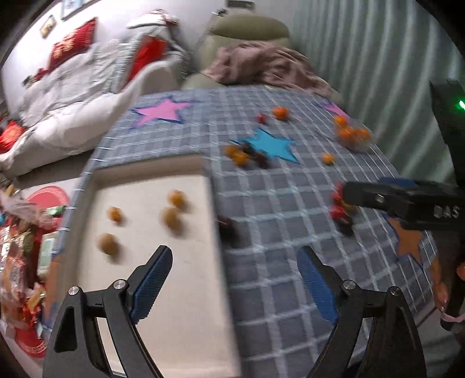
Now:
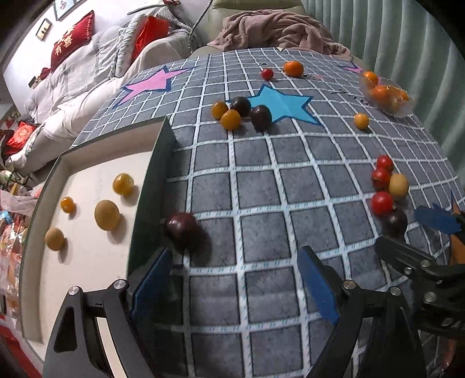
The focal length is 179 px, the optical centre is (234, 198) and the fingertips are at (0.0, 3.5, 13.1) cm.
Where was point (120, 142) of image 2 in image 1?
[161, 166]
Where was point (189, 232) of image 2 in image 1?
[229, 228]
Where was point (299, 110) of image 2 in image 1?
[285, 151]
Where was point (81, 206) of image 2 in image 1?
[129, 214]
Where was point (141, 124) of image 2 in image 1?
[185, 156]
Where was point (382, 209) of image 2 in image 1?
[338, 216]
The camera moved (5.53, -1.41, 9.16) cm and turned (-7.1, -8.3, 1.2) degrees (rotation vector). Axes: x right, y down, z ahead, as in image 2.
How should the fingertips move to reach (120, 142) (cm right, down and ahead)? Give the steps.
Same point in image 1: (161, 166)
Lens distortion: too large to triangulate
Depth by eye: about 17.9 cm
Right of the camera: about -14.0 cm
Down from the camera: about -6.9 cm
From the fingertips = (right, down, depth) - fingertips = (-14.0, -6.9, 17.9) - (0.0, 3.5, 13.1) = (-14.0, -10.4, 4.8) cm
If I closed now, would that point be between the fingertips? no
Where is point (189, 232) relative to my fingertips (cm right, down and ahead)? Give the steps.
Same point in image 1: (229, 228)
Lens distortion: small
With the camera's turn undone = (229, 228) rotated by (7.1, 8.3, -1.2) degrees = (255, 205)
Disparity in x = 255 - 189 = 66 px
Pixels from centre = 255 - 234 = 21 px
Depth = (focal length * move right - pixels from centre * move ahead) / disparity = (179 * 5.53 - 21 * 9.16) / 66 = (989.87 - 192.36) / 66 = 797.51 / 66 = 12.1 cm
Right of the camera: about -3.2 cm
Down from the camera: about 2.3 cm
From the fingertips = (right, down, depth) - fingertips = (-3.2, 2.3, 12.1) - (0.0, 3.5, 13.1) = (-3.2, -1.2, -1.0) cm
If I closed now, would that point be between the fingertips? maybe
